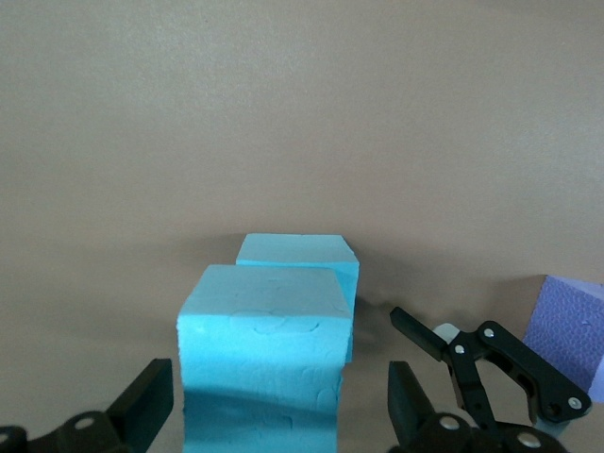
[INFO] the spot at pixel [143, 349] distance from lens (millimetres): 255
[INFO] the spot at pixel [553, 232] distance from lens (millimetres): 257
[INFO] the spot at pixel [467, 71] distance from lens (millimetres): 230
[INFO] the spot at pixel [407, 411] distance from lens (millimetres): 120
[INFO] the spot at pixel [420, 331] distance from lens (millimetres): 227
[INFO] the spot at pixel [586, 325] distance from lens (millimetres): 225
